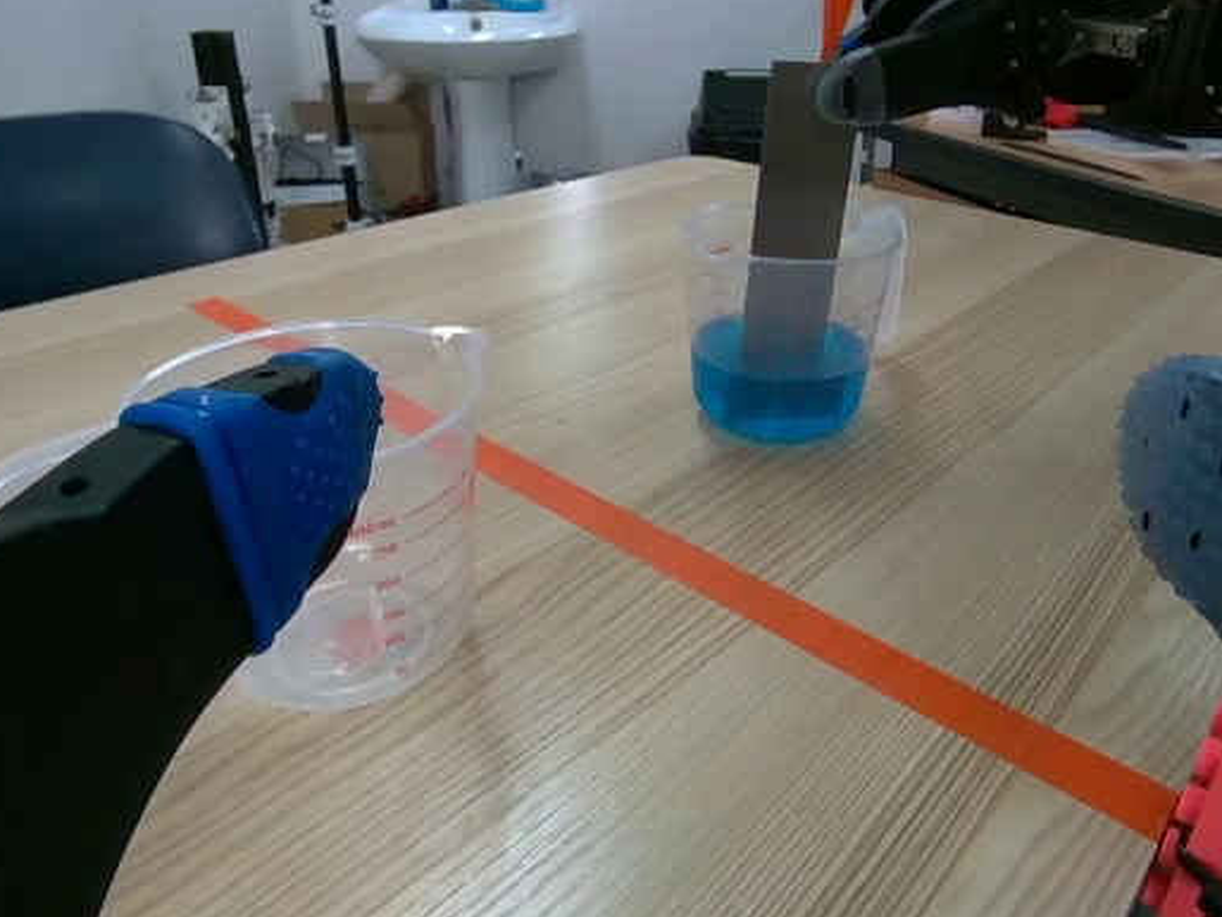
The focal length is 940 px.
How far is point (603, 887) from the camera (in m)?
0.214
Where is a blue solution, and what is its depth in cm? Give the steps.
Pixel: (792, 396)
Edges: (694, 374), (863, 386)
Apparent size = √((863 - 694)² + (386 - 374)²) = 169 px
Physical size ≈ 7.3 cm
Distance from the camera = focal length · physical size / apparent size = 940 · 7.3 / 169 = 40.6 cm
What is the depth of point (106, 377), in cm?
44.8
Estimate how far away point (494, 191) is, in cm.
260.8
